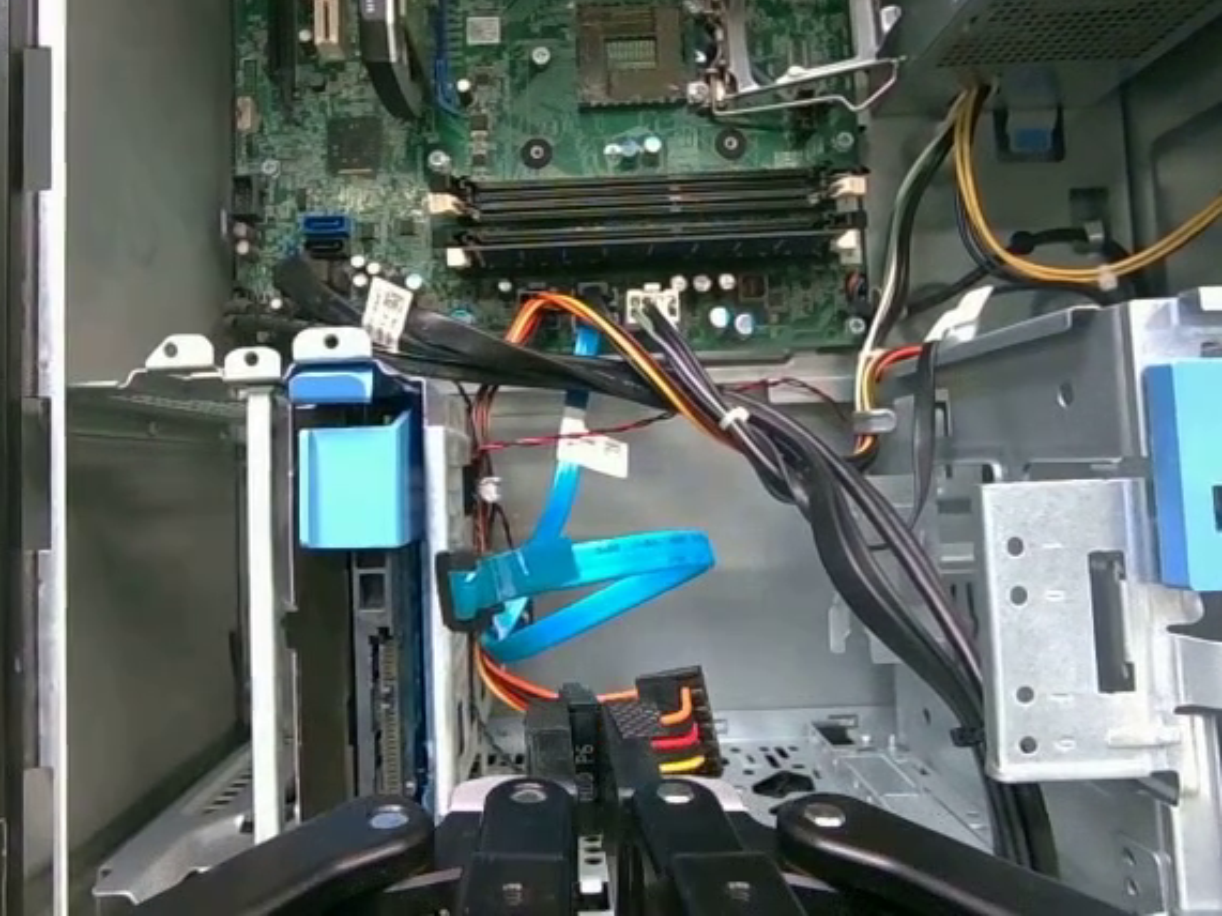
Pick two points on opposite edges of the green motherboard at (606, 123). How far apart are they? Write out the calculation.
True size ≈ 23.9 cm
Edges: (238, 123), (857, 123)
Size in the image = 857 − 238 = 619 px
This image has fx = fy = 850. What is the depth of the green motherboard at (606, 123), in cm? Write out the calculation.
Distance = focal length × true size ÷ size in the image = 850 × 23.9 ÷ 619 = 32.8 cm
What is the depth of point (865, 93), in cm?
30.9
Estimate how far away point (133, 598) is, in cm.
25.0
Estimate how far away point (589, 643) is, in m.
0.336
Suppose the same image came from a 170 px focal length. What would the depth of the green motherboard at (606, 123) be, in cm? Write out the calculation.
Distance = focal length × true size ÷ size in the image = 170 × 23.9 ÷ 619 = 6.6 cm
